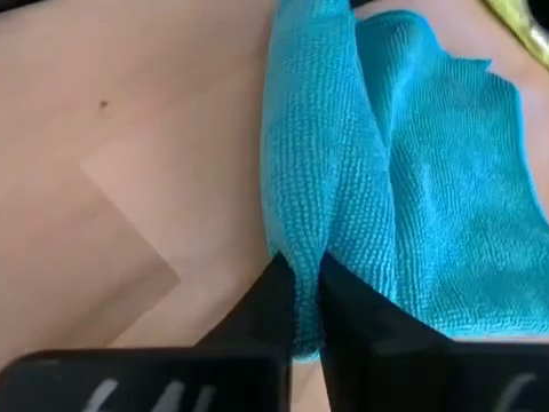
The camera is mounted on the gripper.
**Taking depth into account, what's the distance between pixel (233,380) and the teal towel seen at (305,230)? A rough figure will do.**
~0.07 m

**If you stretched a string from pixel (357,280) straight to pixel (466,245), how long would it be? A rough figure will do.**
~0.09 m

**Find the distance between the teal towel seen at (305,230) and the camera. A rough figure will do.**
~0.10 m

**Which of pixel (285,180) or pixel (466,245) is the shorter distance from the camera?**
pixel (285,180)

